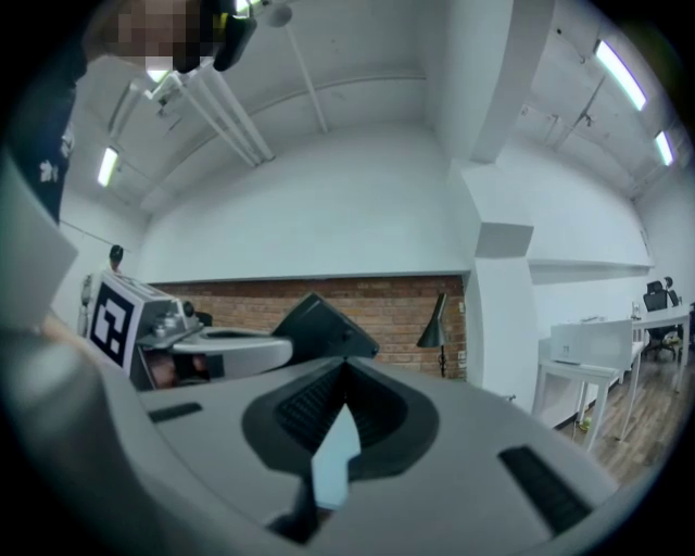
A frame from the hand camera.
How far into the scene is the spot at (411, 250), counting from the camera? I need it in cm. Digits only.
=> 92.1
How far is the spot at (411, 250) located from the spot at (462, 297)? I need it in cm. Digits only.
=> 45.8
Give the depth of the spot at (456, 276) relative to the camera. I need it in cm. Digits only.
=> 96.3
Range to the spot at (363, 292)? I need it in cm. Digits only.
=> 104.8
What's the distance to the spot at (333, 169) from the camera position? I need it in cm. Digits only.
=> 119.3
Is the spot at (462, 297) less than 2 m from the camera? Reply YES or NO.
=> YES.
